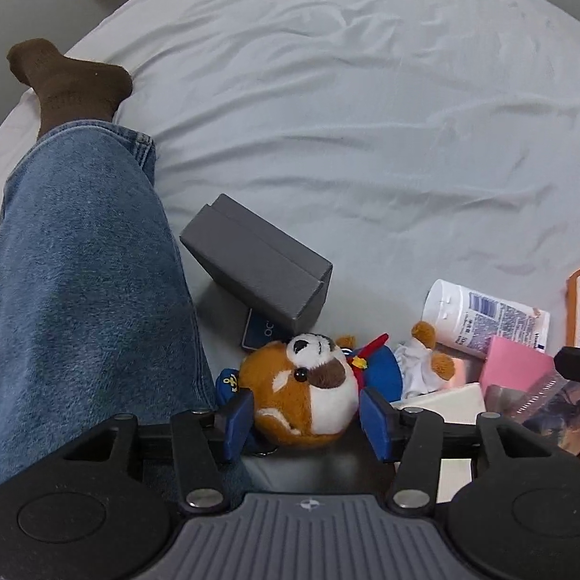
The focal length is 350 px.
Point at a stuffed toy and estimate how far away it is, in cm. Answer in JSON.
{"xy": [307, 393], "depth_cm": 17.3}
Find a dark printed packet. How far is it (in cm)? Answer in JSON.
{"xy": [562, 407], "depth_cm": 17.7}
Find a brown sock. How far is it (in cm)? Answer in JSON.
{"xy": [71, 87], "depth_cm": 24.9}
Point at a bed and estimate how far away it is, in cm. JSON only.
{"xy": [355, 138], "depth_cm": 29.1}
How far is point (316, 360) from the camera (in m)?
0.18
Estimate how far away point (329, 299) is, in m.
0.25
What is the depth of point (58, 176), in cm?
17.6
